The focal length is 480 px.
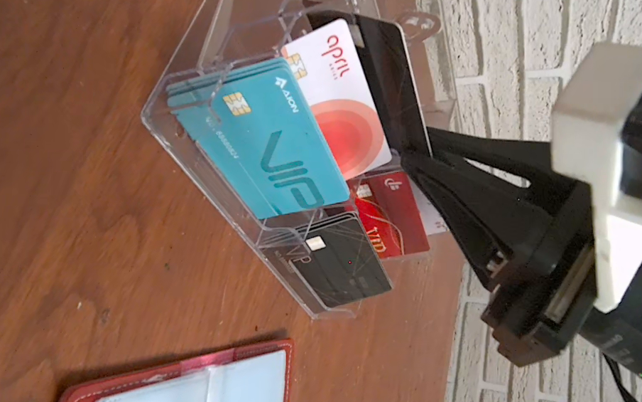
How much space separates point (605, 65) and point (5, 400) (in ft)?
0.668

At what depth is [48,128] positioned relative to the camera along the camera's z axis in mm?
158

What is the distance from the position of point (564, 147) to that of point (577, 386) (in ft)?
2.612

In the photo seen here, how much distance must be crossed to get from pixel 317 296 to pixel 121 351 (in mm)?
148

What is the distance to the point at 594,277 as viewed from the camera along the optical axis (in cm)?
18.3

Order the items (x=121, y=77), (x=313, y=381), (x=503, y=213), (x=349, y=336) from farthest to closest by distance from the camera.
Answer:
1. (x=349, y=336)
2. (x=313, y=381)
3. (x=503, y=213)
4. (x=121, y=77)

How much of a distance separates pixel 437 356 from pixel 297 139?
0.605 meters

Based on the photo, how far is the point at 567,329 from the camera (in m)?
0.177

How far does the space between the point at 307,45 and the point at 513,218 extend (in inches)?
4.33

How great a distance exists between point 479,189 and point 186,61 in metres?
0.141

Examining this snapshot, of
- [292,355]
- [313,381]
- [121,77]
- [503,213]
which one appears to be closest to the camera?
[121,77]

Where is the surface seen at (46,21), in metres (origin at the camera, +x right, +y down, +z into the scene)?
(-0.088, -0.054, 0.156)

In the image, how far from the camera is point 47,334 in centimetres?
16.0

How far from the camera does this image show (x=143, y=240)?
19.6cm

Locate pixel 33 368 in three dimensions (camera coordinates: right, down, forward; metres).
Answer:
(-0.093, 0.051, 0.157)

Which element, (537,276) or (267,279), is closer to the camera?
(537,276)

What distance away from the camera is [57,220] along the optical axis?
16.3cm

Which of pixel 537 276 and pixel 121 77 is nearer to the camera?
pixel 121 77

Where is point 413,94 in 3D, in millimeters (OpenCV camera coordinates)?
(44, -46, 226)

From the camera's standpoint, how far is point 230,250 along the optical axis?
0.248m

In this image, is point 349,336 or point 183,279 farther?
point 349,336

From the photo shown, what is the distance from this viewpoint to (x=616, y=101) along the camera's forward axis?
128mm

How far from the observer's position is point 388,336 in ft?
1.650
